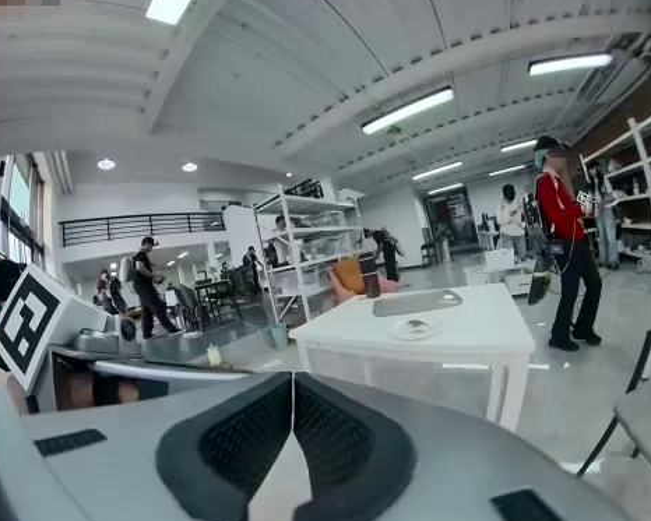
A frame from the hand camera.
the plate at 415,327 camera distance - 0.6 meters.
which nearer the spot at pixel 386,196 or the spot at pixel 152,90 - The spot at pixel 152,90.
deeper of the spot at pixel 449,231 and the spot at pixel 370,97 - The spot at pixel 449,231.
the plate at 415,327 / the spot at pixel 352,260 distance - 2.3 meters.
the spot at pixel 197,337 camera depth - 2.8 meters.
d(the spot at pixel 386,196, the spot at pixel 152,90) - 6.3 meters.
3D dist the spot at pixel 449,231 to the spot at pixel 370,97 - 5.3 meters.
